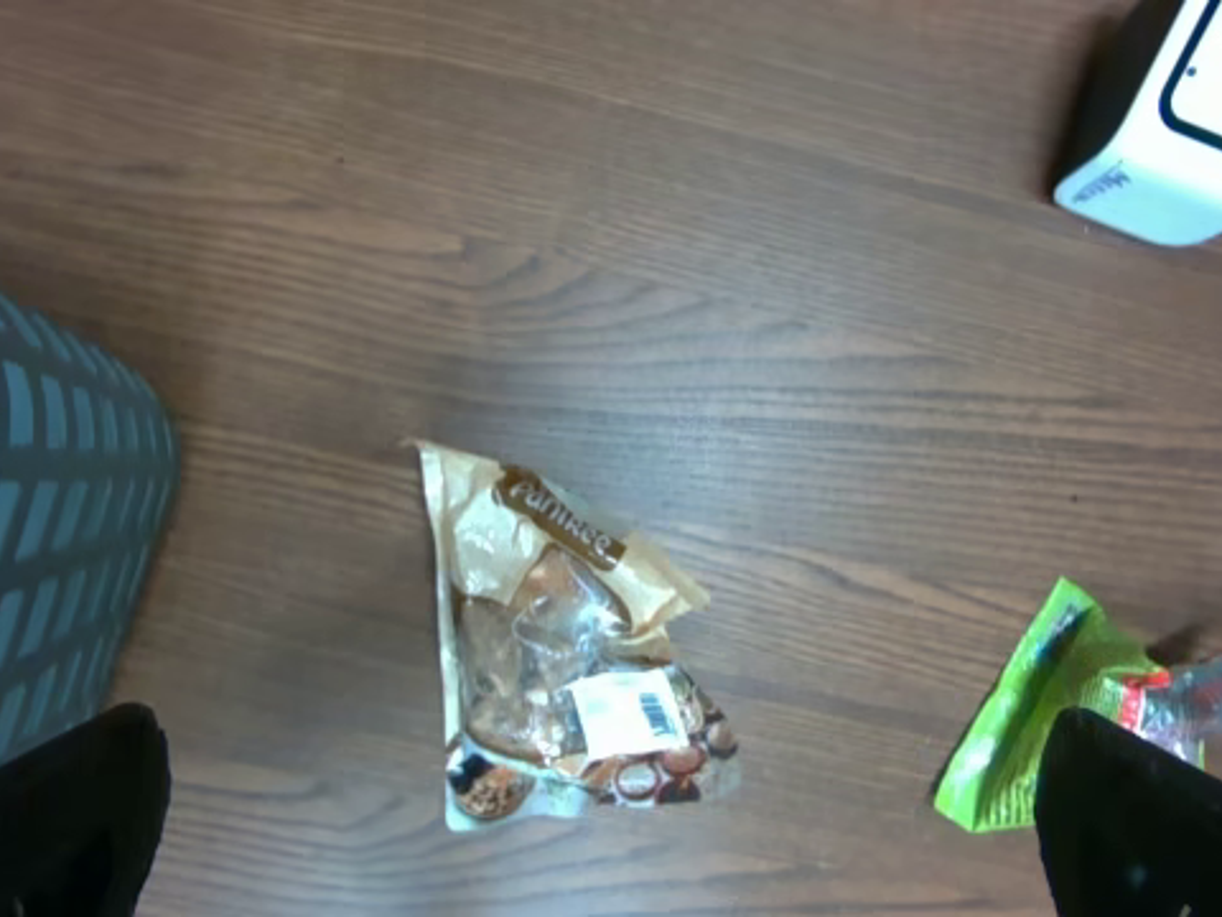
The packet near (584, 727) is approximately 11.7 cm in width.
The image puts the packet near (584, 727) at a depth of 39.2 cm.
